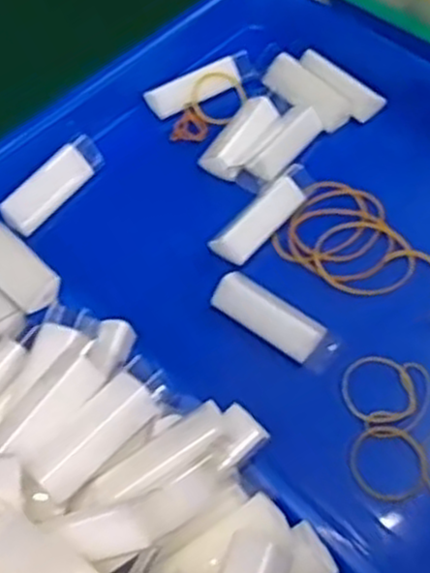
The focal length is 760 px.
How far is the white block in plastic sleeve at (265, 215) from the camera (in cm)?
40.0
